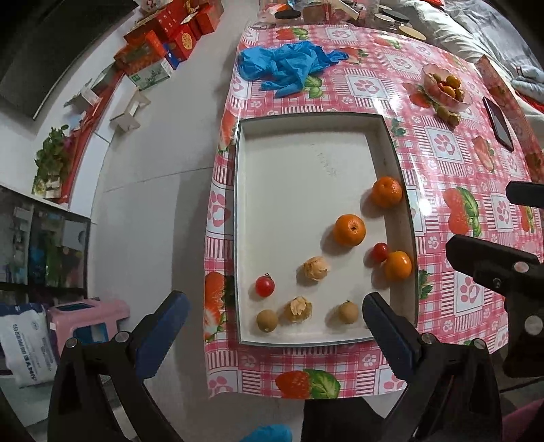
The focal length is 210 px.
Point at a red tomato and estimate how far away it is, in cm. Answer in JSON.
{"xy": [265, 286], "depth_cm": 23.4}
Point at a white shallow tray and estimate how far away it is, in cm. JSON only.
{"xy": [306, 169], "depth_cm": 27.0}
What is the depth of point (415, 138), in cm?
26.1
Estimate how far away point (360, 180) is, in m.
0.257
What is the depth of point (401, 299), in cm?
22.2
